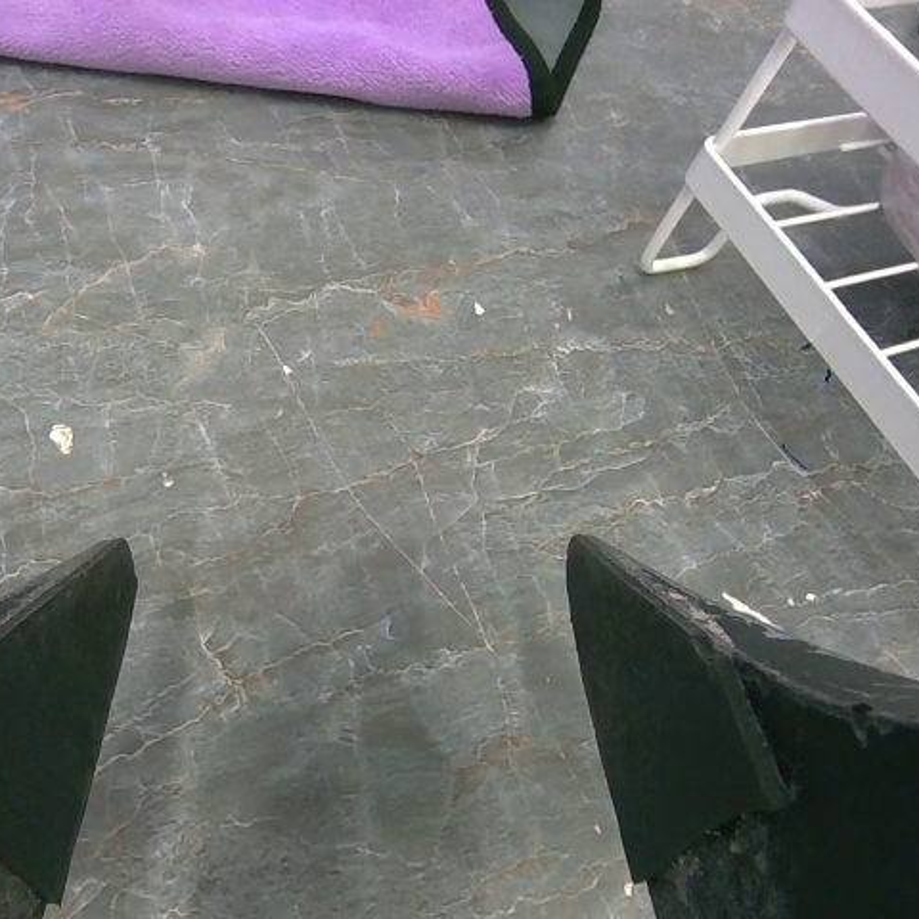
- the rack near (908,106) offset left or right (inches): 5.1 right
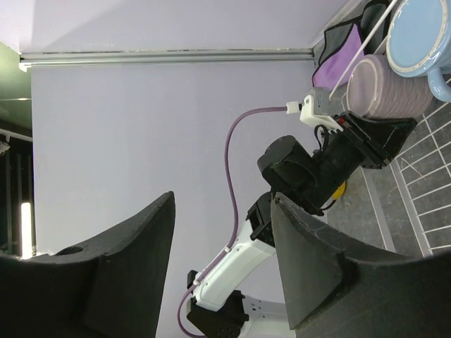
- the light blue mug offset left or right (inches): 8.9 right
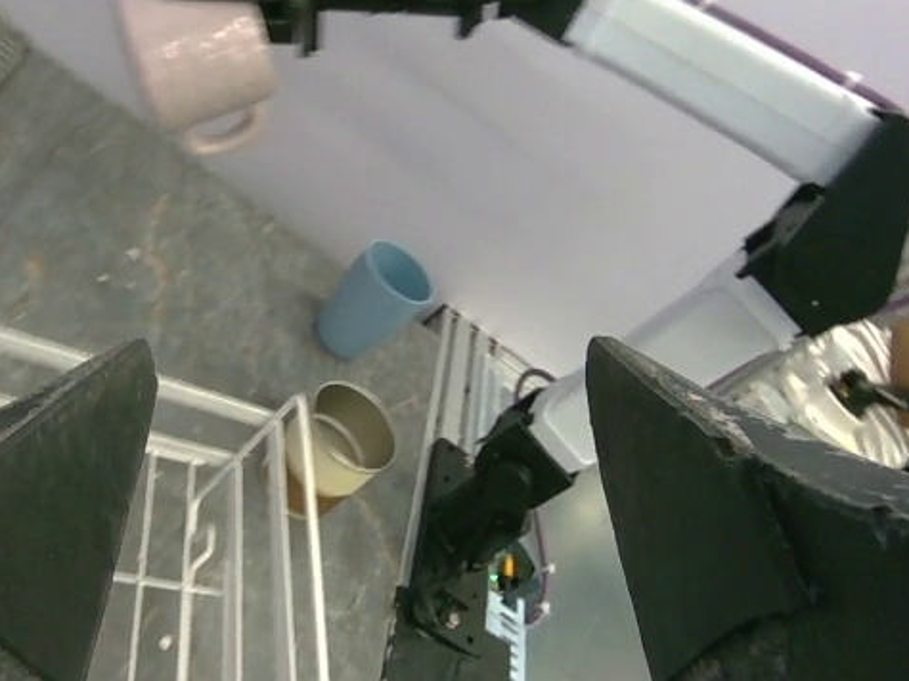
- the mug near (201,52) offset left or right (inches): 4.2 left
